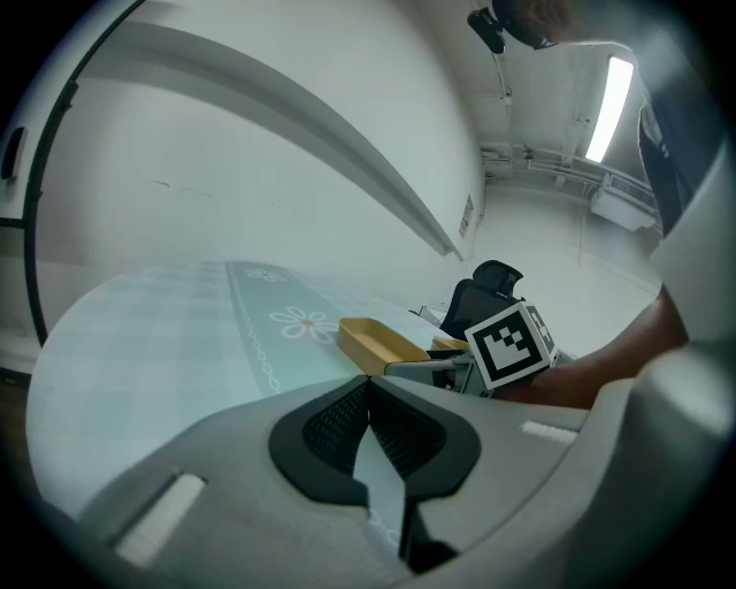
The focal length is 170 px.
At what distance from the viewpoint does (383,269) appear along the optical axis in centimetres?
144.1

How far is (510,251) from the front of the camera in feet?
7.667

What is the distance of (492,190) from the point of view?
2525 millimetres

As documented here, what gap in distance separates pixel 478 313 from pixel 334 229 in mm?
1017

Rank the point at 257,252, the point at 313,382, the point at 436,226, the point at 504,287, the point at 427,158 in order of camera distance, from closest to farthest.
the point at 313,382 → the point at 257,252 → the point at 504,287 → the point at 427,158 → the point at 436,226

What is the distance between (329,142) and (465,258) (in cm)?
269.8

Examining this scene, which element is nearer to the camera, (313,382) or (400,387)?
(400,387)

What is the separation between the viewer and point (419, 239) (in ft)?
5.631

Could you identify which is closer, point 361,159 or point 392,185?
point 361,159

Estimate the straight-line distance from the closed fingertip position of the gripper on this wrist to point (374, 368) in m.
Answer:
0.154

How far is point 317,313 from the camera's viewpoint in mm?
435

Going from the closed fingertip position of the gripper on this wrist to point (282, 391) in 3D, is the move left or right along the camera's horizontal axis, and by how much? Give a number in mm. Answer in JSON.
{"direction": "left", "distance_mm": 106}

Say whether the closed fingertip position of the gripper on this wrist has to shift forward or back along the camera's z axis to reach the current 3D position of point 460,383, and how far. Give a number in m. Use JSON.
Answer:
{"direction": "forward", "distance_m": 0.057}

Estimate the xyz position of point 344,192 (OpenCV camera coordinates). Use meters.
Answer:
(-0.128, -0.564, 0.919)

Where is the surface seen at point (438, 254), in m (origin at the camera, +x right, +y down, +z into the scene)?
(0.966, -0.478, 2.203)

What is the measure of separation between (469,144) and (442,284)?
2079 mm

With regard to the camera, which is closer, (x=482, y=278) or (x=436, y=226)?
(x=482, y=278)

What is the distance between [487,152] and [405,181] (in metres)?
2.305

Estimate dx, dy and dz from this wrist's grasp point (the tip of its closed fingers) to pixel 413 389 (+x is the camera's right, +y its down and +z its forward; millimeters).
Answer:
(17, 0, -26)

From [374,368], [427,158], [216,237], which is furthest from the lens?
[427,158]

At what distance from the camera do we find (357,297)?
2.462ft

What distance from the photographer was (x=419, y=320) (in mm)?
725

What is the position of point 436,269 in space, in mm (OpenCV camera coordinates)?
(969, -288, 2304)

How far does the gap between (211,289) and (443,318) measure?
140.9 centimetres

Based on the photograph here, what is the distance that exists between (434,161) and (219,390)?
1.722 m

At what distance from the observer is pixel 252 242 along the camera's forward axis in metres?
0.675

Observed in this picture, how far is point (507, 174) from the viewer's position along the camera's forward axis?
214.5cm
